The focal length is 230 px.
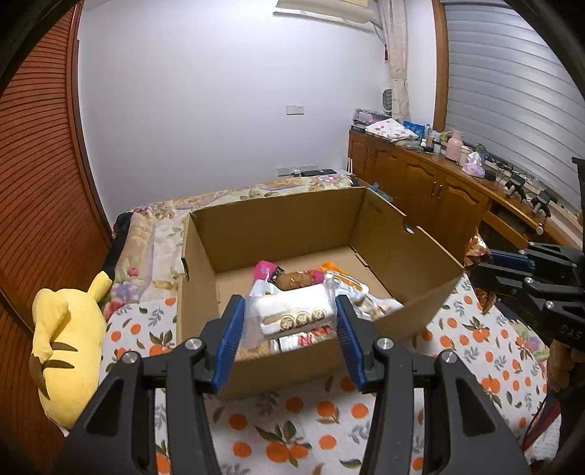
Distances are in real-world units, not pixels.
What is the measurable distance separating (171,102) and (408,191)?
2.004m

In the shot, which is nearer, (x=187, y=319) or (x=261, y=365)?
(x=261, y=365)

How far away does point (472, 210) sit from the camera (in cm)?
100.3

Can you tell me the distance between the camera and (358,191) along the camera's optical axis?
14.76 inches

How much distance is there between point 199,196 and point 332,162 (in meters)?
1.487

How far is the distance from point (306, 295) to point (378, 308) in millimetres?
218

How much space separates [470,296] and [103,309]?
911mm

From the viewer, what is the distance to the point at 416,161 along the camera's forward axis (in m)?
1.359

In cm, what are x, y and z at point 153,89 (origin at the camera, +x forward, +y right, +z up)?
(122.2, -109.5, 121.8)

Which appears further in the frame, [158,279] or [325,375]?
[158,279]

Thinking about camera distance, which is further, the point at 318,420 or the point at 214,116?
the point at 214,116

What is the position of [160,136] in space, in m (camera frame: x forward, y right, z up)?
(1.486, -1.085, 0.883)

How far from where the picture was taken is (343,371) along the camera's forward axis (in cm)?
23.9

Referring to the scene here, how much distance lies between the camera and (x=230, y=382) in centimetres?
16.3

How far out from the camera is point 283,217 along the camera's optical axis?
359 mm

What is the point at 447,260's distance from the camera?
0.229 meters

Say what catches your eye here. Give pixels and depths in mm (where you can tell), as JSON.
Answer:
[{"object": "yellow plush toy", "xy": [66, 347]}, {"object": "open cardboard box", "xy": [413, 303], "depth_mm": 176}, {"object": "white snack pack", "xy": [293, 314], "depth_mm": 110}]

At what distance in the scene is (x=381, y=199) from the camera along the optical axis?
34.2cm
